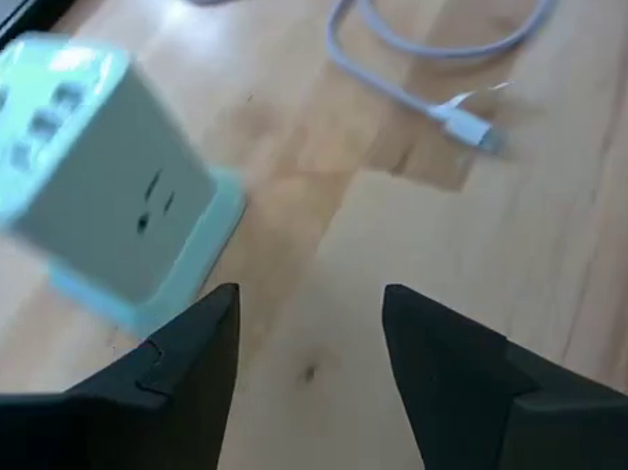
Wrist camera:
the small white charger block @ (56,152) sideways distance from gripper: 7.2cm to the left.
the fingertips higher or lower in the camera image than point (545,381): Higher.
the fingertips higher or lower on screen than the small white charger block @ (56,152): Lower.
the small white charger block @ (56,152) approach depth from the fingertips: 3.0cm.
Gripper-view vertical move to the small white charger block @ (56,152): Up.
